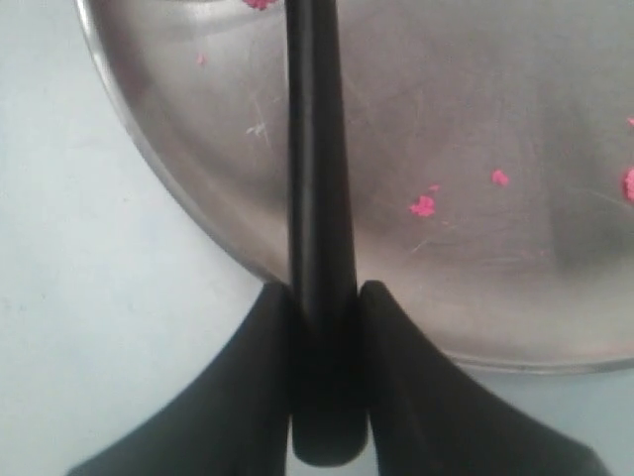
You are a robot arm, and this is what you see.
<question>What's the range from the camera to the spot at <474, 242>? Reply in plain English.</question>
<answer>The spot at <474, 242> is at a depth of 15cm.</answer>
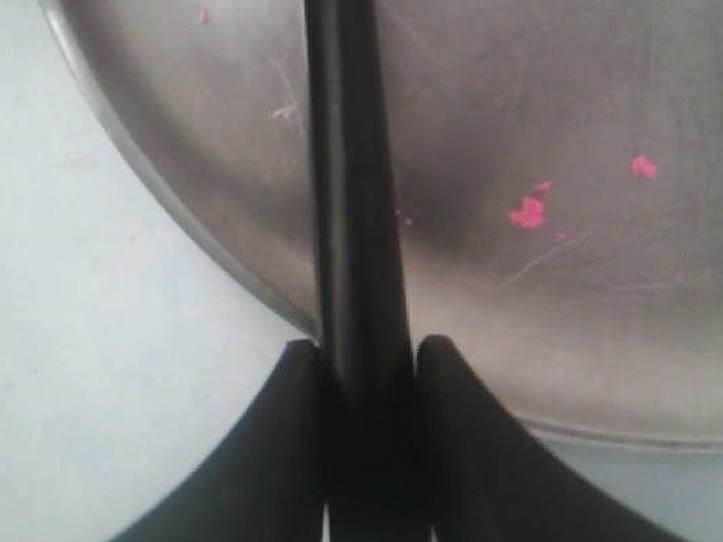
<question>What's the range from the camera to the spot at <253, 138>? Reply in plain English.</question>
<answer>The spot at <253, 138> is at a depth of 14cm.</answer>
